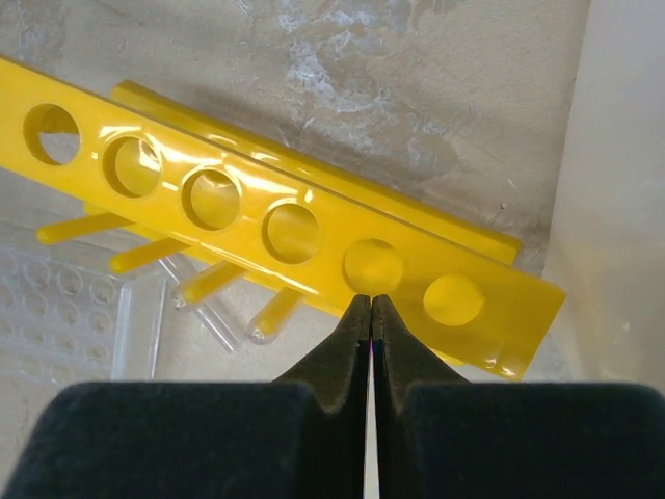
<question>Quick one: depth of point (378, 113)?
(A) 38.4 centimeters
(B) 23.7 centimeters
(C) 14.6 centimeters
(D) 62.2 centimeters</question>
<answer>B</answer>
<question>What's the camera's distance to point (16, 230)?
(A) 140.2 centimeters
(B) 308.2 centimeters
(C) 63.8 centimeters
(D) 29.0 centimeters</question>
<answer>D</answer>
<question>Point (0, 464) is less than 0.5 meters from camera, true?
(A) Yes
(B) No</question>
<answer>A</answer>
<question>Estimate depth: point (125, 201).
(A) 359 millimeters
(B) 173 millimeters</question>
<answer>B</answer>
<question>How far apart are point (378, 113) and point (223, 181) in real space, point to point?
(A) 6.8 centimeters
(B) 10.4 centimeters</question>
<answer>B</answer>
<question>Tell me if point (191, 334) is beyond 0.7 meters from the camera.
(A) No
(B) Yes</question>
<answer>A</answer>
